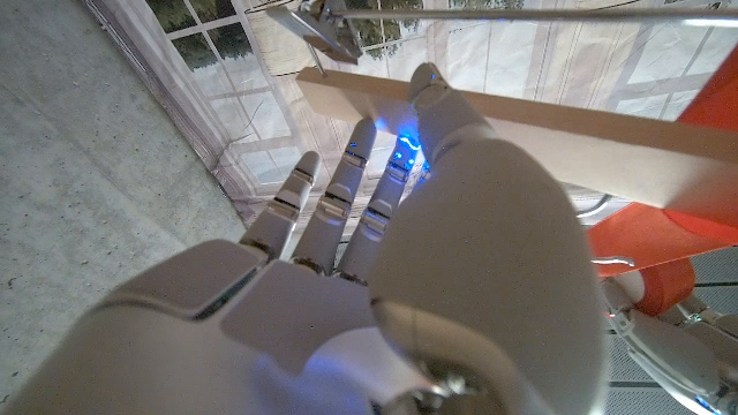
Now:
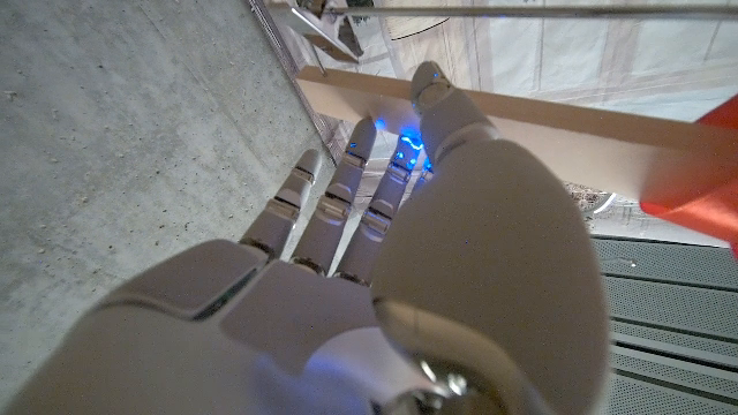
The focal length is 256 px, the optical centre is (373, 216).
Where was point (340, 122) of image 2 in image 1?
[226, 148]
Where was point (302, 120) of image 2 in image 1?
[179, 146]
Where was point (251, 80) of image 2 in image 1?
[107, 103]
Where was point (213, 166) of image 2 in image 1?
[54, 204]
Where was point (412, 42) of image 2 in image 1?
[290, 80]
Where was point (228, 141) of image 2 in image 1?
[76, 173]
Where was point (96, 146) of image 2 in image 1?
out of view
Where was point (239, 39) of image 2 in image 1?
[85, 58]
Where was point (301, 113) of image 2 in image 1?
[177, 139]
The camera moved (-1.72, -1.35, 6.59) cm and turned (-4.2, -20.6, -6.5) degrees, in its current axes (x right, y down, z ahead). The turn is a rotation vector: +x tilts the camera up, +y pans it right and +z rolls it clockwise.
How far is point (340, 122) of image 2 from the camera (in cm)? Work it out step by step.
In image 1: (226, 148)
Lens distortion: small
Corrected for the turn = (226, 148) rotated by (4.2, 20.6, 6.5) degrees = (338, 127)
Parallax in y = 127 - 122 = 5 px, too small to triangulate
Depth by eye ≈ 71.7 cm
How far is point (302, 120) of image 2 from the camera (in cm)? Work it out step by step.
In image 1: (179, 146)
Lens distortion: small
Corrected for the turn = (179, 146) rotated by (4.2, 20.6, 6.5) degrees = (302, 125)
Parallax in y = 125 - 120 = 5 px, too small to triangulate
Depth by eye ≈ 78.3 cm
